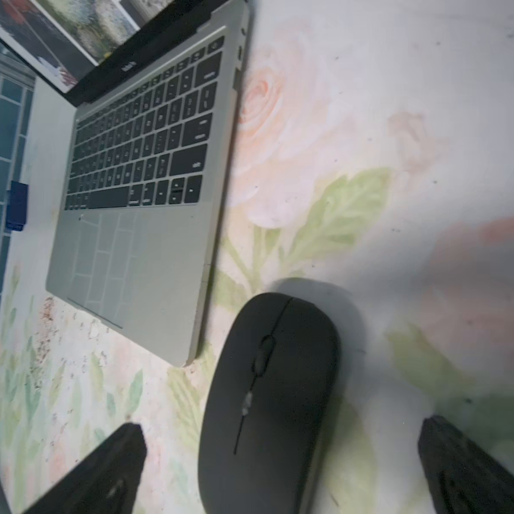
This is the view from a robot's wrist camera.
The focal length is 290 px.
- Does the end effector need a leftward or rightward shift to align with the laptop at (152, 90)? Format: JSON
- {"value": "left"}
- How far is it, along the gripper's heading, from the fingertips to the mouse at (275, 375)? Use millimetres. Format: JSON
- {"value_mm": 18}
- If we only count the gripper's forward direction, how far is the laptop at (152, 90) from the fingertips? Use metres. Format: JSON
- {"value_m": 0.210}
